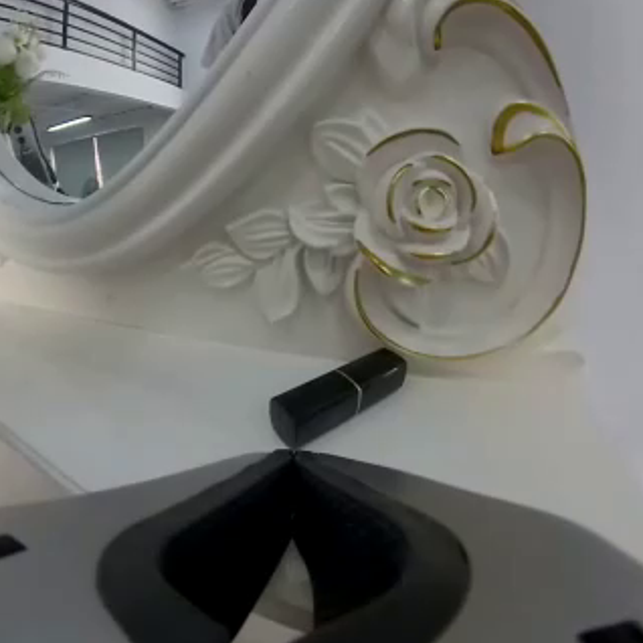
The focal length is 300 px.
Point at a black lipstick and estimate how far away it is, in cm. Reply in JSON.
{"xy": [338, 395], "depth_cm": 13.5}
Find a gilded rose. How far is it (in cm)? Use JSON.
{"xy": [433, 207], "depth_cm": 11.7}
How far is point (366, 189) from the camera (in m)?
0.132
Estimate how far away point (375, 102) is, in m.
0.120
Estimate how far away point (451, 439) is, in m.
0.129
